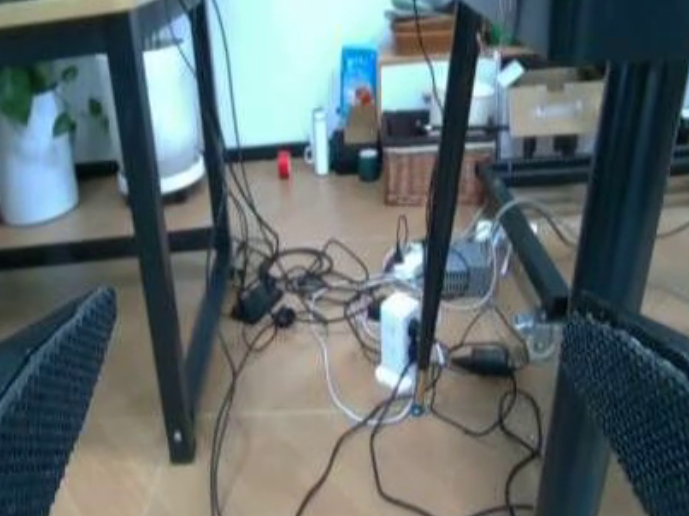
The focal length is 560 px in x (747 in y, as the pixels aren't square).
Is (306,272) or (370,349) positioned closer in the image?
(370,349)

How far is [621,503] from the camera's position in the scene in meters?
1.048

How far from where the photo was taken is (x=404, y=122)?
2.241 metres

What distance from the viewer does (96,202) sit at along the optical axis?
2407 mm

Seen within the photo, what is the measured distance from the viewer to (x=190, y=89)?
7.578 ft

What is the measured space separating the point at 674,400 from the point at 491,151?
82.25 inches

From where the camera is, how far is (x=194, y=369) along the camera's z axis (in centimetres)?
129.8

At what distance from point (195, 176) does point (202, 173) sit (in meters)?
0.041

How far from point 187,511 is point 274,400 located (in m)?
0.317

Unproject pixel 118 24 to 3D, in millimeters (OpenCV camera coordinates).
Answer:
(-374, -289, 901)

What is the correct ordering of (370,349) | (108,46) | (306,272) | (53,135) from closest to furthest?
(108,46) → (370,349) → (306,272) → (53,135)

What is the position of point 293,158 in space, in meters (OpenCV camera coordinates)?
(-0.255, -0.364, 2.725)

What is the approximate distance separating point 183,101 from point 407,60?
930mm

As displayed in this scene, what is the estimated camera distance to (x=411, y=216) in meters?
2.126

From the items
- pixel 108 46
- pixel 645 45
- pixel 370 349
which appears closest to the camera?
pixel 645 45

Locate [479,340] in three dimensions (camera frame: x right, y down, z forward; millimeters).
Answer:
(349, 164, 1469)

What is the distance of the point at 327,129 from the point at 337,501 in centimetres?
178.3

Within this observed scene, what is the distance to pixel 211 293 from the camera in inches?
62.09

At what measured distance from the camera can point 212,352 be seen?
1.477m

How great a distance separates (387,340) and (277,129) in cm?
157.0

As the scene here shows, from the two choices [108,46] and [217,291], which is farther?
[217,291]

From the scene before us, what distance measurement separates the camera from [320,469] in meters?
1.142

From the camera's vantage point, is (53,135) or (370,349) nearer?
(370,349)
